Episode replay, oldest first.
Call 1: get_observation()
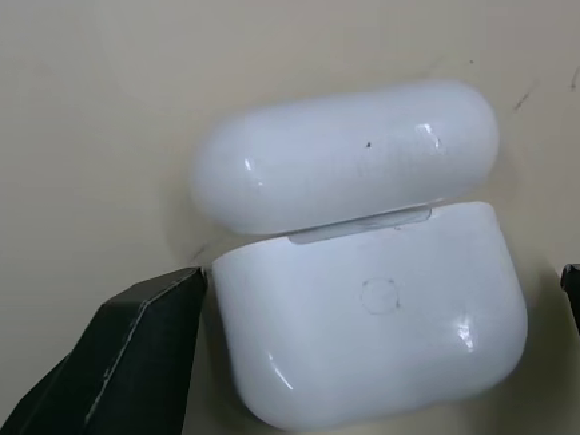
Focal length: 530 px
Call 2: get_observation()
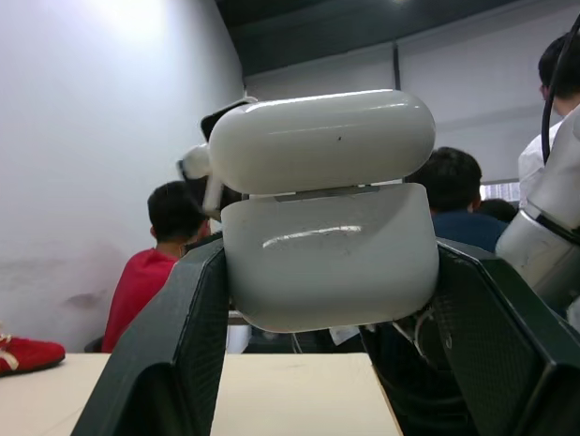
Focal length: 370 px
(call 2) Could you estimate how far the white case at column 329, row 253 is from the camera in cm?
Approximately 8.6 cm.
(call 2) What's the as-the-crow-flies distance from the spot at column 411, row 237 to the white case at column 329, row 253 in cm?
It's about 2.0 cm.
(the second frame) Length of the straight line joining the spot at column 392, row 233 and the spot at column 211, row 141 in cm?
Around 4.8 cm.
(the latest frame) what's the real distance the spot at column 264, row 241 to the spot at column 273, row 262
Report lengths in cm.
approx 0.6 cm
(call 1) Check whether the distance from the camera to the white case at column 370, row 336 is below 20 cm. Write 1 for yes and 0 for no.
1
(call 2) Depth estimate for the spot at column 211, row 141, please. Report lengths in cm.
The camera is 8.8 cm from the spot at column 211, row 141.
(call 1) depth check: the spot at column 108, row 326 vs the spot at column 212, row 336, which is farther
That's the spot at column 212, row 336.
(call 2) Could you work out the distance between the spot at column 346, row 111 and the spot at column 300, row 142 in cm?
Straight line: 1.2 cm.
